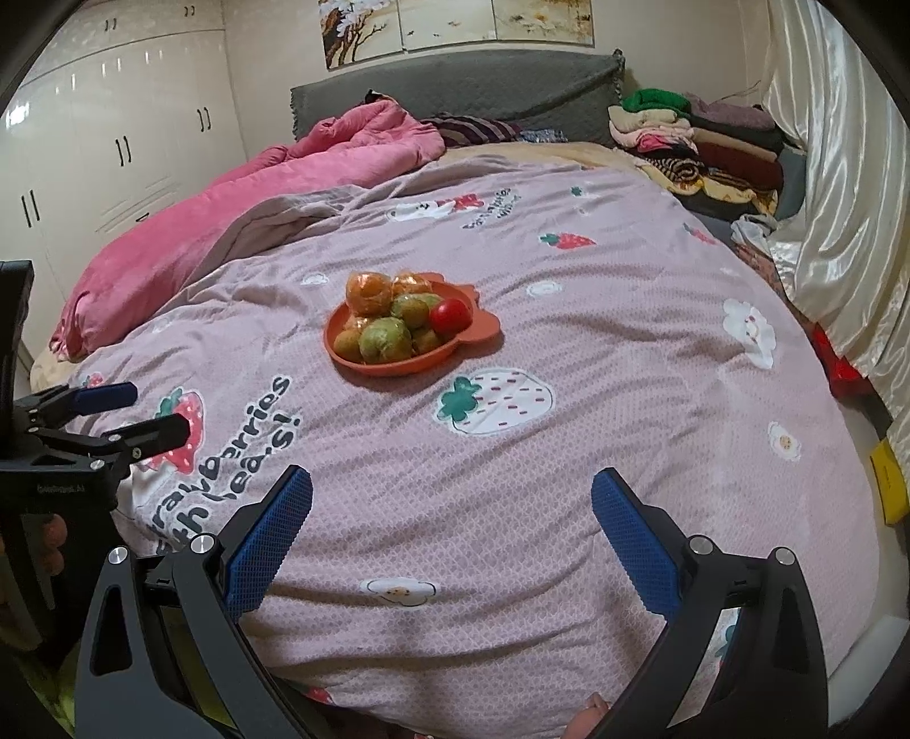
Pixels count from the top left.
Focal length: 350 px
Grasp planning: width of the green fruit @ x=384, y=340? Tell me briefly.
Looks like 3.9 cm.

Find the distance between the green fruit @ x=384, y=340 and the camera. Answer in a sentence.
I'd estimate 24.5 cm.

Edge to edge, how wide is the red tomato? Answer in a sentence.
That'd be about 3.1 cm.

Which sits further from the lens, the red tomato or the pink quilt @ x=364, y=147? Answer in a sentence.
The pink quilt is farther.

